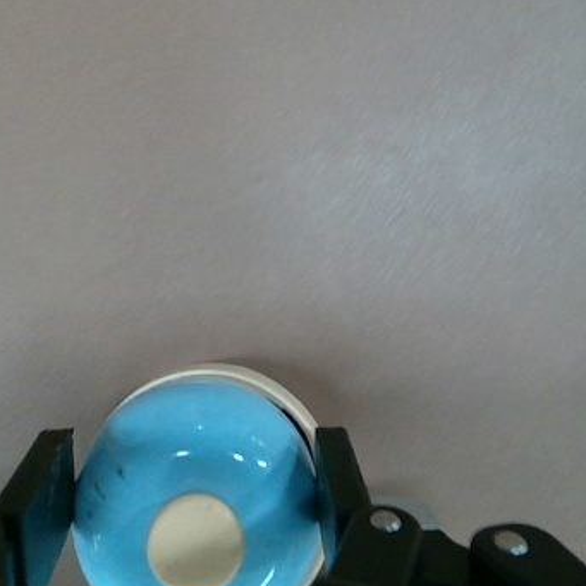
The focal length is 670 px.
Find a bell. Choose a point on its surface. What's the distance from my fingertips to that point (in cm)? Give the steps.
Where the fingertips would meet: pixel (192, 459), depth: about 16.4 cm
Bell: pixel (196, 516), depth: about 12.9 cm
Ahead = object depth - fingertip depth = 12.9 - 16.4 = -3.5 cm
Right of the fingertips: about 0.3 cm
Down from the fingertips: about -0.2 cm
Straight-line distance = sqrt(ahead^2 + right^2 + down^2) = sqrt((-3.5)^2 + 0.3^2 + (-0.2)^2) = 3.5 cm
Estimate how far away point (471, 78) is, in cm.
17.9
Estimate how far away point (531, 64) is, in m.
0.177
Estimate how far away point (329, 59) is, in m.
0.184
